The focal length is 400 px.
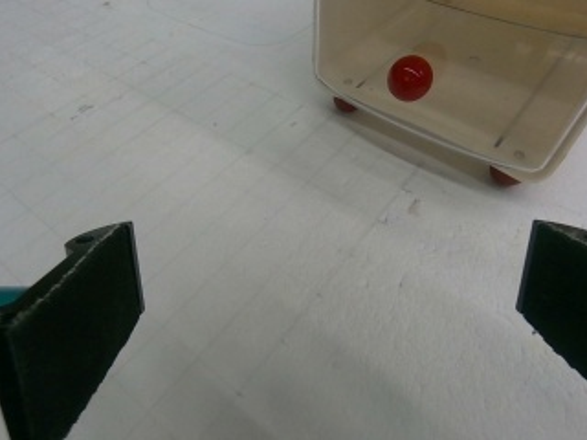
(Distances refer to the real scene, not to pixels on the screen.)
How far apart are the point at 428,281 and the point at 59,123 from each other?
0.216 metres

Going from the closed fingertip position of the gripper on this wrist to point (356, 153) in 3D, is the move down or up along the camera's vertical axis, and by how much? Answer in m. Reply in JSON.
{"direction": "up", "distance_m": 0.041}

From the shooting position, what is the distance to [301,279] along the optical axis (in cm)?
16.3

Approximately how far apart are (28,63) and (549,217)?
12.99 inches

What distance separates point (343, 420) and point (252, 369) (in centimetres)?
3.5

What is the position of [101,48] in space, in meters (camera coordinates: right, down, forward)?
(-0.136, -0.122, 0.279)

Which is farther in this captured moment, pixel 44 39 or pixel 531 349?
pixel 44 39

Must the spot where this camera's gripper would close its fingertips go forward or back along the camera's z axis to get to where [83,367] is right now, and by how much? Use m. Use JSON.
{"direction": "back", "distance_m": 0.045}

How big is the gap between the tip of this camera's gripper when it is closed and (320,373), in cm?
5.4

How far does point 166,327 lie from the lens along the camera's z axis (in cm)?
15.0

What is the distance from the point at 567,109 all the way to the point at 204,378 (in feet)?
0.535

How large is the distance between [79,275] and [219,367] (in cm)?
8.6

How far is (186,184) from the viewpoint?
0.642 feet

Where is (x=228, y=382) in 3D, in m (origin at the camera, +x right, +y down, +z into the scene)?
(-0.023, 0.056, 0.138)

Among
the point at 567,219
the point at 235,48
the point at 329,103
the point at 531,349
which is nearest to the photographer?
the point at 531,349

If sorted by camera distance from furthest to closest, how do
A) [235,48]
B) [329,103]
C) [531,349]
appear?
[235,48] → [329,103] → [531,349]

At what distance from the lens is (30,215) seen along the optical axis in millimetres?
184

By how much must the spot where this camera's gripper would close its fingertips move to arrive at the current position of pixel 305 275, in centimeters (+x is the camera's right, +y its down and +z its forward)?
(-0.2, 1.6, 5.1)

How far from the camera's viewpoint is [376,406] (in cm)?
13.3

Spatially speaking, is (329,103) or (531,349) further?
(329,103)

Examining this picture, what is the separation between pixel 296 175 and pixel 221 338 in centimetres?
8.8

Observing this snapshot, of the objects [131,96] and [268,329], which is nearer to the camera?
[268,329]

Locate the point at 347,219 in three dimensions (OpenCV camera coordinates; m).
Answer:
(0.024, 0.000, 0.182)

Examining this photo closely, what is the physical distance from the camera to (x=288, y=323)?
5.95 inches

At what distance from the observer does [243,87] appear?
0.246m

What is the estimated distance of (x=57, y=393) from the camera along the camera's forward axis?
2.39 inches

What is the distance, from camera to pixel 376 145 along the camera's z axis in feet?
0.694
